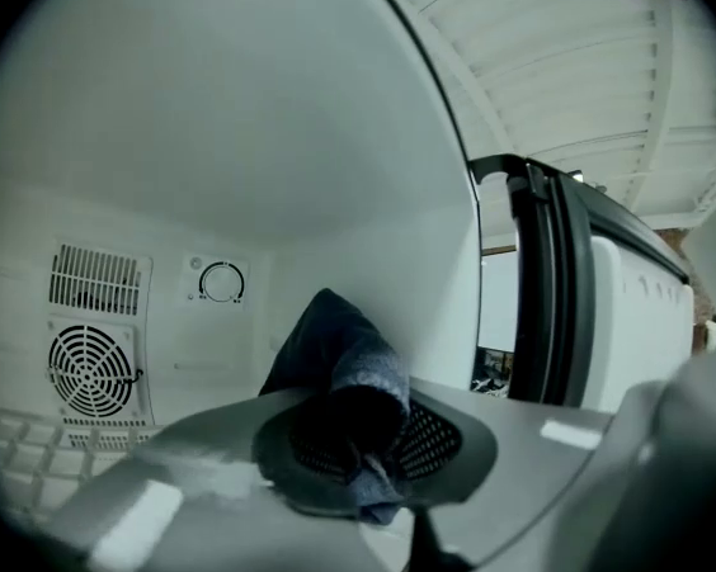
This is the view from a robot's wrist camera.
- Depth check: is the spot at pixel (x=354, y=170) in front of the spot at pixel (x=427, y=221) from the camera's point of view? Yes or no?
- yes
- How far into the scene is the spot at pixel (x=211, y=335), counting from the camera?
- 6.4 inches
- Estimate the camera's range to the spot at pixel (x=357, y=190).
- 3.5 inches
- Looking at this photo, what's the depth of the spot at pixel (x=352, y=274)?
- 5.3 inches
